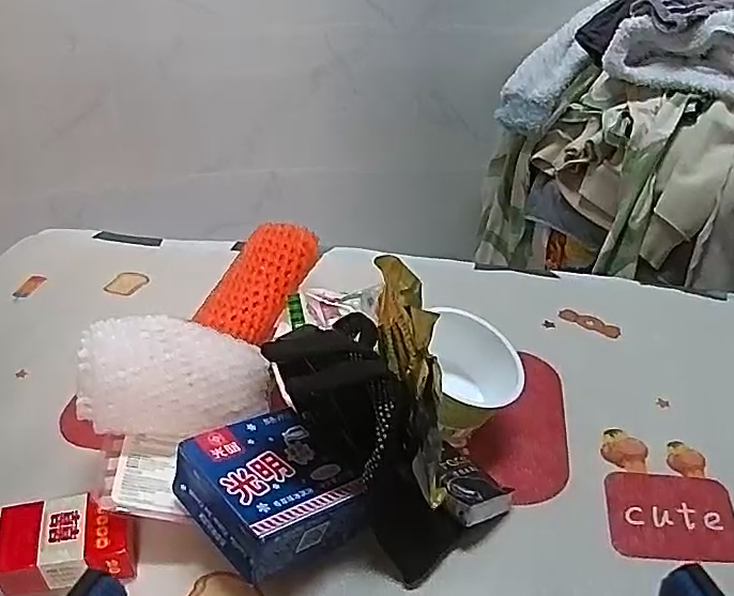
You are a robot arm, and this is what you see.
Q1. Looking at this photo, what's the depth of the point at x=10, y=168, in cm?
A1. approx. 125.3 cm

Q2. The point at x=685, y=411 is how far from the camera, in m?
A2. approx. 0.471 m

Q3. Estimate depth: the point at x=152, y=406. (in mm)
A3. approx. 379 mm

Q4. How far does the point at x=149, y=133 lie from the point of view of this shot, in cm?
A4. approx. 126.0 cm

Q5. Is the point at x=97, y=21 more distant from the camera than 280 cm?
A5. no

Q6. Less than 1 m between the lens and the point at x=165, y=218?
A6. no

